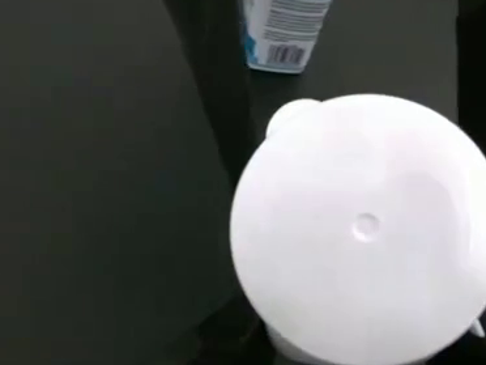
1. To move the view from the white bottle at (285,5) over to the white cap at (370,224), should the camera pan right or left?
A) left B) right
B
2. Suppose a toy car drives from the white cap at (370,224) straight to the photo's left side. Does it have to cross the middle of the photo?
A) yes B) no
A
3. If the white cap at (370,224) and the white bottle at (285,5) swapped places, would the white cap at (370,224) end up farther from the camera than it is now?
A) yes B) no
A
